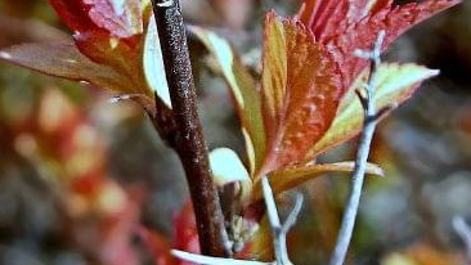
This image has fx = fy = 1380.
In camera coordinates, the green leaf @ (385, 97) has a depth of 21.8 centimeters.
